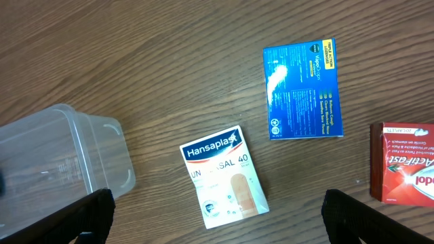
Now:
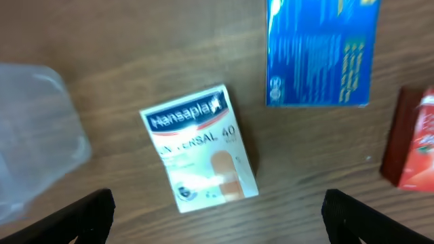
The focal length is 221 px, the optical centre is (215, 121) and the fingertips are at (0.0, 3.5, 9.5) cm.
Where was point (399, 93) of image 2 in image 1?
[370, 128]
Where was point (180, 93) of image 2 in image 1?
[207, 134]
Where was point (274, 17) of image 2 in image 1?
[270, 79]
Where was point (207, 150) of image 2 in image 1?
[227, 174]
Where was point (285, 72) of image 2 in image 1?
[281, 115]
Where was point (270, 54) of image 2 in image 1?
[270, 103]
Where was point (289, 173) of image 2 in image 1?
[295, 197]
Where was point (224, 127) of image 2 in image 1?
[240, 155]
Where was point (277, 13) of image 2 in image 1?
[271, 77]
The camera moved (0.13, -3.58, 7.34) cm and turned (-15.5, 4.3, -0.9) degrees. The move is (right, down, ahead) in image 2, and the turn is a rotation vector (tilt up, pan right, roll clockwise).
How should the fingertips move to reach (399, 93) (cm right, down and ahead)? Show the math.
In image 1: (370, 128)
Lens distortion: small
Corrected for the turn = (370, 128) rotated by (15.5, -4.3, 0.9) degrees = (350, 71)
Parallax in x = 350 − 399 = -49 px
Pixels from centre = 350 − 215 = 135 px
Depth = (focal length × move right − pixels from centre × move ahead) / parallax = (221 × 0.13 − 135 × 7.34) / (-49) = (28.73 − 990.9) / (-49) = -962.17 / (-49) = 19.6 cm
Right of the camera ≈ 16.6 cm
Down from the camera ≈ -2.5 cm
From the fingertips = (right, down, depth) − fingertips = (16.6, -2.5, 19.6) − (0.0, 3.5, 9.5) = (16.6, -6.0, 10.1) cm
Between the fingers? no
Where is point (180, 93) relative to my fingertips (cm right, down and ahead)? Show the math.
In image 1: (207, 134)
Lens distortion: small
Corrected for the turn = (207, 134) rotated by (15.5, -4.3, 0.9) degrees = (190, 73)
Parallax in y = 73 − 93 = -20 px
Pixels from centre = 73 − 121 = -48 px
Depth = (focal length × move down − pixels from centre × move ahead) / parallax = (221 × (-3.58) − (-48) × 7.34) / (-20) = (-791.18 − (-352.32)) / (-20) = -438.86 / (-20) = 21.9 cm
Right of the camera = (x − centre x) × depth / focal length = (180 − 215) × 21.9 / 221 = -3.5 cm
Down from the camera = (y − centre y) × depth / focal length = (93 − 121) × 21.9 / 221 = -2.8 cm
From the fingertips = (right, down, depth) − fingertips = (-3.5, -2.8, 21.9) − (0.0, 3.5, 9.5) = (-3.5, -6.3, 12.4) cm
Between the fingers? no
